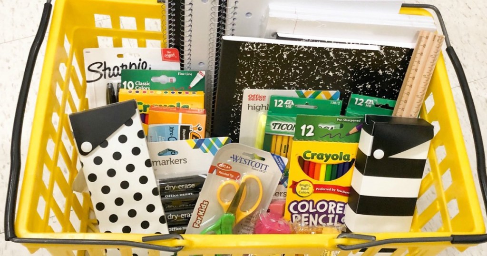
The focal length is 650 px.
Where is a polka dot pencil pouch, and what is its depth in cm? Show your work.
Pixel: (119, 169)
Edge pixels: (98, 107), (139, 232)
Apparent span = √((139 − 98)² + (232 − 107)²) = 132 px
True span ≈ 16.7 cm
Distance from the camera = focal length × true span ÷ apparent span = 650 × 16.7 ÷ 132 = 82.2 cm
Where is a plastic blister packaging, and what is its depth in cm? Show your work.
Pixel: (236, 190)
Edge pixels: (200, 233), (267, 152)
Apparent span = √((267 − 200)² + (233 − 152)²) = 105 px
True span ≈ 13.9 cm
Distance from the camera = focal length × true span ÷ apparent span = 650 × 13.9 ÷ 105 = 86.0 cm
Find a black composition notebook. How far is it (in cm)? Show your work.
Pixel: (302, 72)
Edge pixels: (219, 80), (408, 61)
Apparent span = √((408 − 219)² + (80 − 61)²) = 190 px
True span ≈ 25.6 cm
Distance from the camera = focal length × true span ÷ apparent span = 650 × 25.6 ÷ 190 = 87.6 cm
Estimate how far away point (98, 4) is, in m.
0.90
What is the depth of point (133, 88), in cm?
89.9
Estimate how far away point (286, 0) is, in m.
0.84
